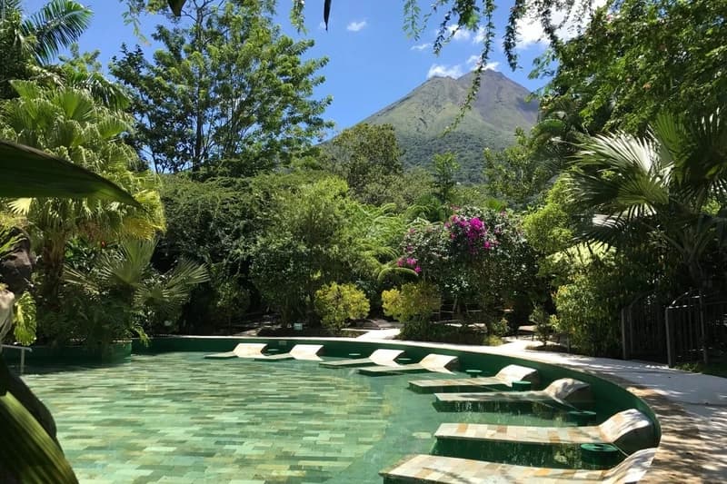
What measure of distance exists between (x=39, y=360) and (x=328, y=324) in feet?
23.8

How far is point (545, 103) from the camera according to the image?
10531 mm

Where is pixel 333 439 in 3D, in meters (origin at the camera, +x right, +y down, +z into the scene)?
(-0.32, 2.10, 5.96)

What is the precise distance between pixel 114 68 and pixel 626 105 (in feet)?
79.1

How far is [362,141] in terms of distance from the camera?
37688 millimetres

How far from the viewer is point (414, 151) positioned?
6631cm

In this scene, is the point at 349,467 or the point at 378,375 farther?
the point at 378,375

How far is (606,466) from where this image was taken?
4871 millimetres

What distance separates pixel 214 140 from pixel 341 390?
19.9 m

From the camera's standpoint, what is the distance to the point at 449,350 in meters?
11.8

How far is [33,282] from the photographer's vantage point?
12172 mm

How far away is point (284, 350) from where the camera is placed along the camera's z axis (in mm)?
14836

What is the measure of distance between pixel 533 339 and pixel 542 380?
482 centimetres

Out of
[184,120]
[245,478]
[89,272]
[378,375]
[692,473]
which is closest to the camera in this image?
[692,473]

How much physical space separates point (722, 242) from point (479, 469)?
5335 mm

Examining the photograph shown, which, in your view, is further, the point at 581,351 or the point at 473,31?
the point at 581,351

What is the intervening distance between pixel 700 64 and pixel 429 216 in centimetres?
1722

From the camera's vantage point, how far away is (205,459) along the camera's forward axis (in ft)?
17.1

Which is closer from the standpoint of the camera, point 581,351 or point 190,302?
point 581,351

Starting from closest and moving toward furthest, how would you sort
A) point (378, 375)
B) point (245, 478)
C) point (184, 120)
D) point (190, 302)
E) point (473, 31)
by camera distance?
point (245, 478), point (473, 31), point (378, 375), point (190, 302), point (184, 120)

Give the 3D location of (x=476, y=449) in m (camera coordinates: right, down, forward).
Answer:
(1.07, 1.97, 5.31)

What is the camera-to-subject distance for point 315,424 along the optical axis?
661 centimetres

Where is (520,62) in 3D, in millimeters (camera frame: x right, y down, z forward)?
(1592, -1827, 5680)
